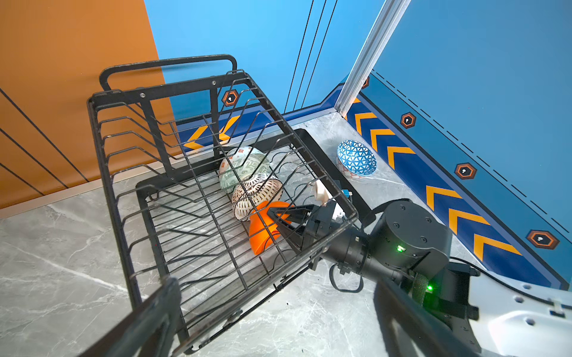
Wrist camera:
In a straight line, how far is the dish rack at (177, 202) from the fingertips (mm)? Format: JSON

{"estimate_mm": 404}

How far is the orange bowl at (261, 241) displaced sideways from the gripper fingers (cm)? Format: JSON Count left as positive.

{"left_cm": 2.8}

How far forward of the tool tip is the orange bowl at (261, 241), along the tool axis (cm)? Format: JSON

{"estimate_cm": 20.6}

